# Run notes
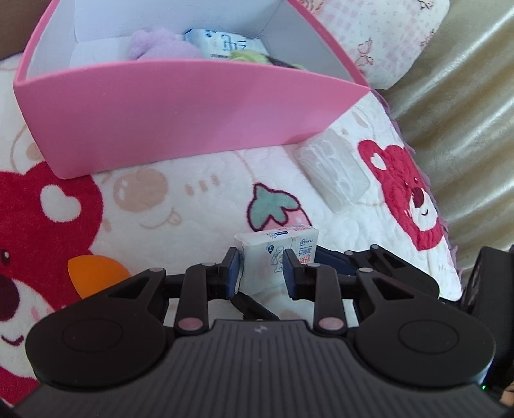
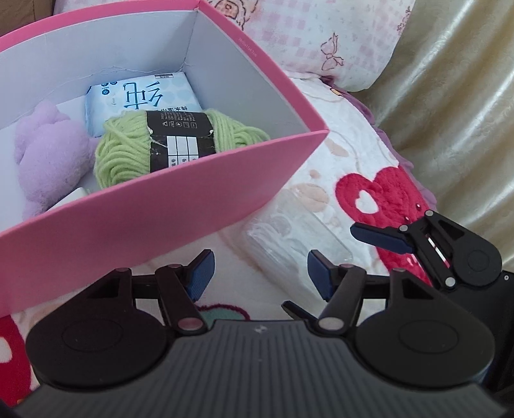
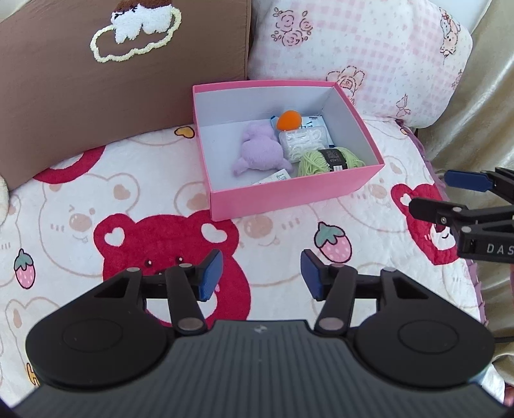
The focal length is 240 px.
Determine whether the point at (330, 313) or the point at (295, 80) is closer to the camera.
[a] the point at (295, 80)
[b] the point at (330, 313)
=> [b]
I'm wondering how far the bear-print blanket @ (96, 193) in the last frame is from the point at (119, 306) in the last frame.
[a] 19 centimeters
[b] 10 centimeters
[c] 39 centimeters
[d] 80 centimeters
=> [c]
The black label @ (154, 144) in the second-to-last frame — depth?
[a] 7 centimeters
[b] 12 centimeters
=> [b]
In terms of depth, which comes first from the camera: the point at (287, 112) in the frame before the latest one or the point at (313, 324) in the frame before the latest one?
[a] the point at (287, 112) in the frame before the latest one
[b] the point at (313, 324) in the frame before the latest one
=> [b]
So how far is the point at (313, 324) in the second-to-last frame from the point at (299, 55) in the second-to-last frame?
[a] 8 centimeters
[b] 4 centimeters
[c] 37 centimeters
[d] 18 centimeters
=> [c]
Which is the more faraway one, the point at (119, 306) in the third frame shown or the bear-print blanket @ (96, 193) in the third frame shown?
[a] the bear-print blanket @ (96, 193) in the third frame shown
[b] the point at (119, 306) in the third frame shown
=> [a]
